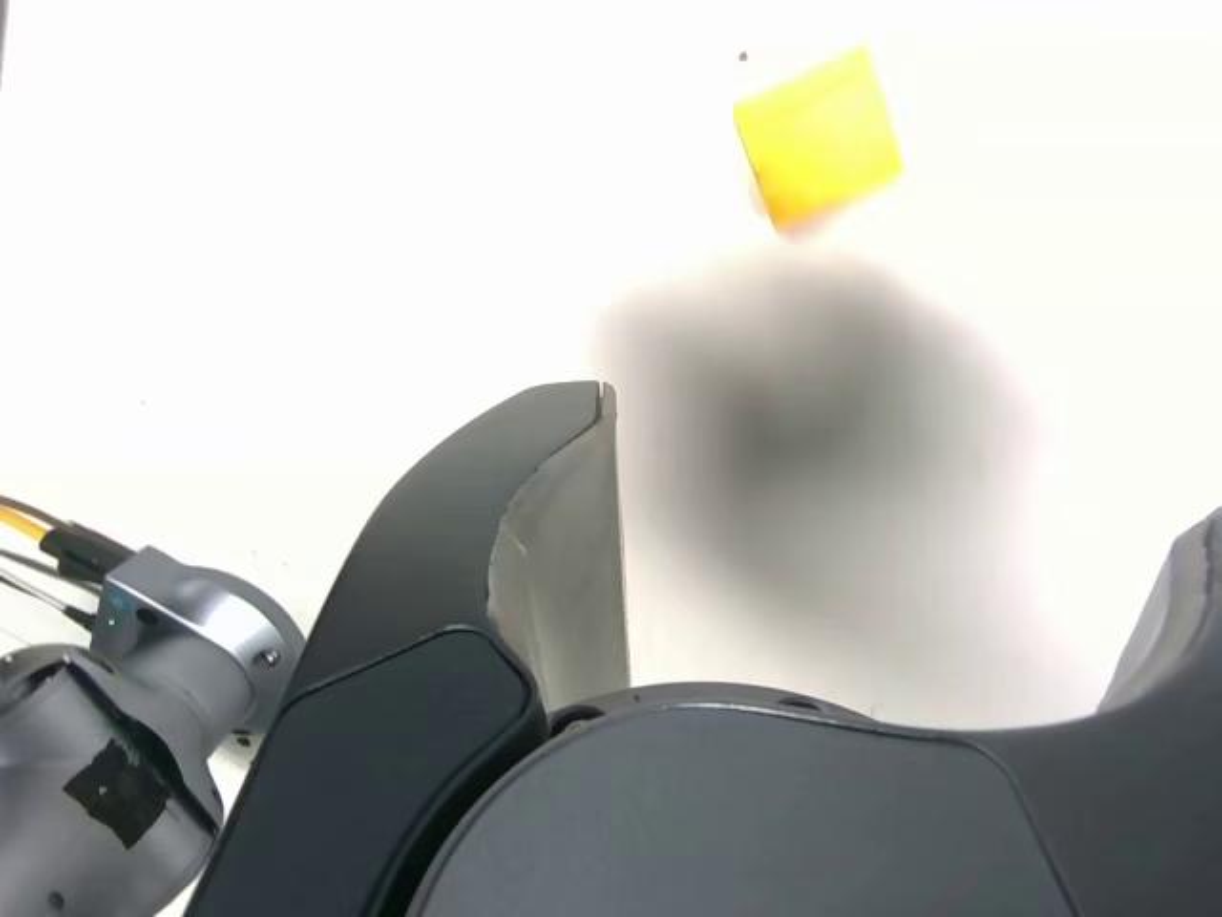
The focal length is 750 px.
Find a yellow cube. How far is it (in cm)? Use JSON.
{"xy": [818, 138], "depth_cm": 23.5}
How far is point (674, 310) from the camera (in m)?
0.288
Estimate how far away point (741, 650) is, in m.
0.347
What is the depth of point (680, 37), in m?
0.249
